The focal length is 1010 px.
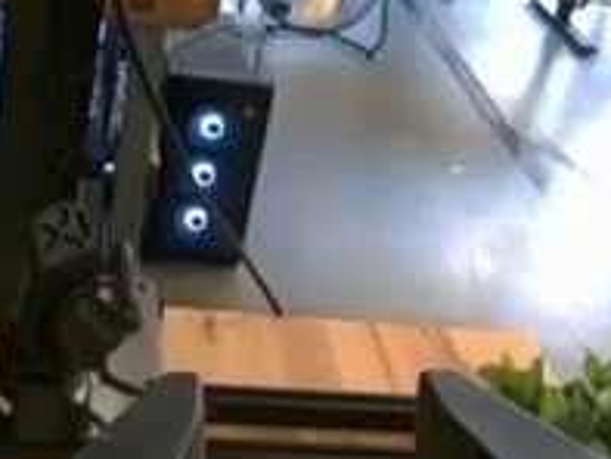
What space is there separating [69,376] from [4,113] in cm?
16.7

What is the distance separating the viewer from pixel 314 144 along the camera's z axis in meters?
3.161

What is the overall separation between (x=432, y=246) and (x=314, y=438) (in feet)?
6.902

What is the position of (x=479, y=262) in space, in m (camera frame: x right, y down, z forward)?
(0.458, 0.088, 2.741)

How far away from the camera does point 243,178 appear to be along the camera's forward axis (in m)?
2.304

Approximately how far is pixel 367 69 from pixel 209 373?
318.0 centimetres

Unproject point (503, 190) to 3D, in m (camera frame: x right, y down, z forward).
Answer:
(0.603, -0.118, 3.162)

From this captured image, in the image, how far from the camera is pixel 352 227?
2.750 meters

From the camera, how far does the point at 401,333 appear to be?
0.831 metres

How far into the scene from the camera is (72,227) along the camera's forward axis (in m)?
0.550

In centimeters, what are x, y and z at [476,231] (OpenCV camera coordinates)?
(47.2, 0.5, 287.9)

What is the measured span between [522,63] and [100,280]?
12.552 feet

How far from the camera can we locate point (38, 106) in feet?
1.667

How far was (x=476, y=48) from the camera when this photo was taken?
4265mm

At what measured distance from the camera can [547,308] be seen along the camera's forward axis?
102.52 inches

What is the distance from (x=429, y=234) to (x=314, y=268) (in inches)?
17.22

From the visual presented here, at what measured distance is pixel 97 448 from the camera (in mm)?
84
